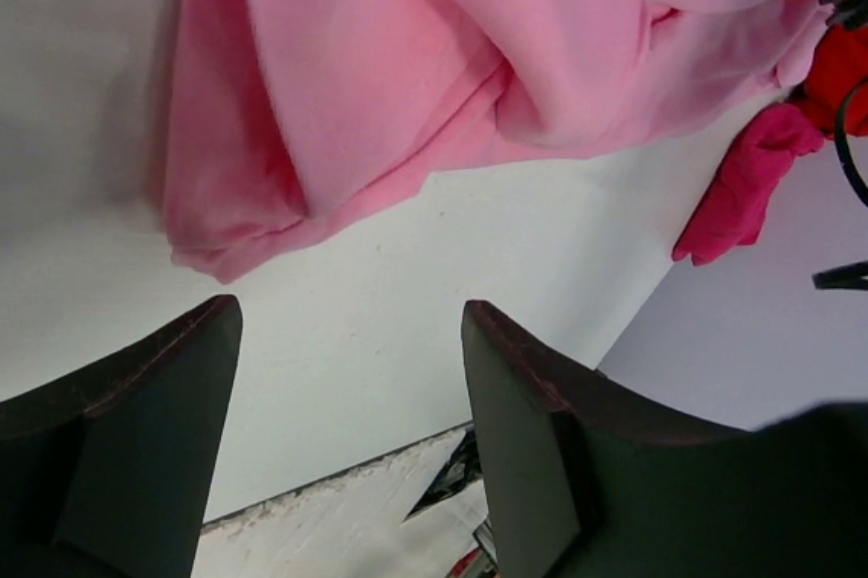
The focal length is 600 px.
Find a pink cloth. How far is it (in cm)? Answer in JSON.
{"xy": [781, 134], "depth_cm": 59.0}
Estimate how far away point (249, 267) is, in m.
0.170
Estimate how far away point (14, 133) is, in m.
0.132
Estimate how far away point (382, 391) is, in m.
0.357
